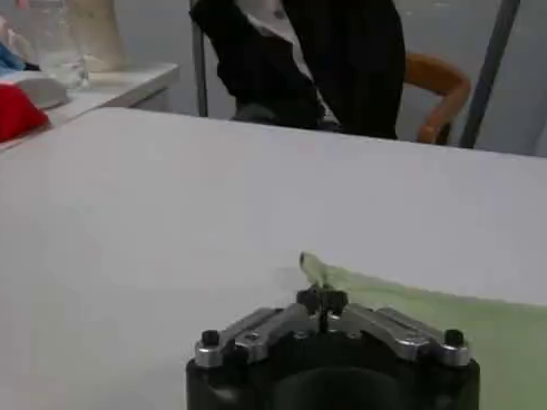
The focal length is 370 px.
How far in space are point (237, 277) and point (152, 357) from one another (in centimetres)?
5.9

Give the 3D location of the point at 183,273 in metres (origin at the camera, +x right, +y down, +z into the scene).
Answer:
(-0.050, 0.039, 0.210)

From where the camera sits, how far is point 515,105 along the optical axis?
155.3 centimetres

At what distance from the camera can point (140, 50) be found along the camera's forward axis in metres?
1.788

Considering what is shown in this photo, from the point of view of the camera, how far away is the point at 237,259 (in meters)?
0.219

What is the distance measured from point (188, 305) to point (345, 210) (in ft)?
0.408

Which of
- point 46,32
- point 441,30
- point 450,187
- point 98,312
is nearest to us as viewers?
point 98,312

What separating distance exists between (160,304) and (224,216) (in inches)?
3.04

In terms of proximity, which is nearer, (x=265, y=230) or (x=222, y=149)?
(x=265, y=230)

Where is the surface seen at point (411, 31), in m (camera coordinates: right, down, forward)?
(0.574, -0.719, 1.491)

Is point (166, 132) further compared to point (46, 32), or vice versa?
point (46, 32)

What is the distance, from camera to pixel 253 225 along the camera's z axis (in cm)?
24.3

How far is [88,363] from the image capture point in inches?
6.56

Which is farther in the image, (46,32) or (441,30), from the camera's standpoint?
(441,30)

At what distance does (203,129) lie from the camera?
0.360 meters

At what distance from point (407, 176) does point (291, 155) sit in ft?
0.325

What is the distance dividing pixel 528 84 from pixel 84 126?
1.759 m

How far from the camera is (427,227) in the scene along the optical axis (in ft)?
0.787

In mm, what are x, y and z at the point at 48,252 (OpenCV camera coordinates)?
(-132, 28, 225)

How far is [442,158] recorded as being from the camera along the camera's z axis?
315mm

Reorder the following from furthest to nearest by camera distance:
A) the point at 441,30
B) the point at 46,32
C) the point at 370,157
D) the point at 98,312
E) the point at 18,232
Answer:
the point at 441,30 > the point at 46,32 > the point at 370,157 > the point at 18,232 > the point at 98,312

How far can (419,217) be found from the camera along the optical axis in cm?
24.9

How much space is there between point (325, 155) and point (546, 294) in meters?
0.190
